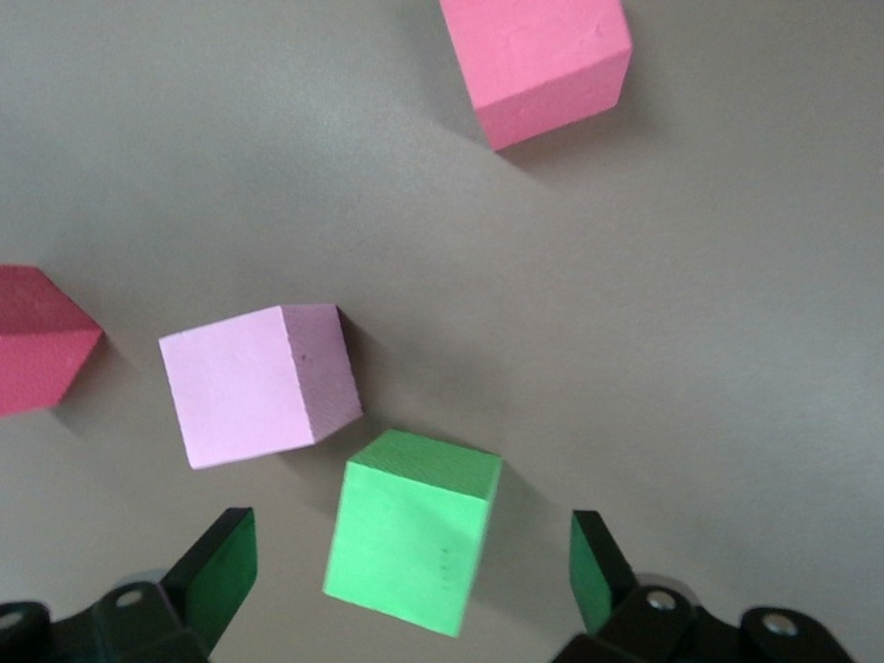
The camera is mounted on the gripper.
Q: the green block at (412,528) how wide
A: 61 millimeters
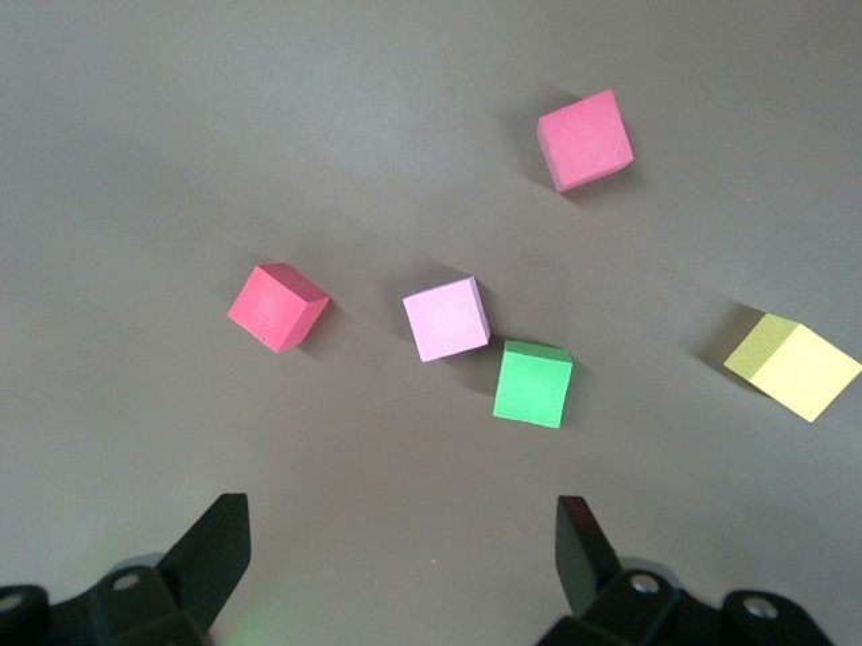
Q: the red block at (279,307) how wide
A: 80 millimeters
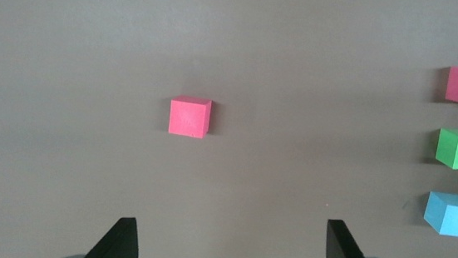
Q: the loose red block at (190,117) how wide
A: 69 millimeters
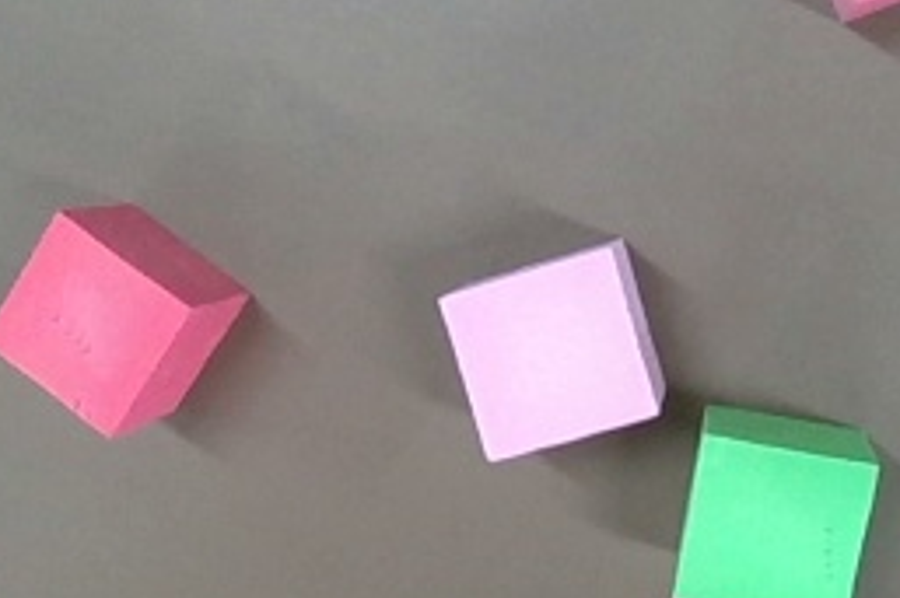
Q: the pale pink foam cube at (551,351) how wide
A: 65 millimeters
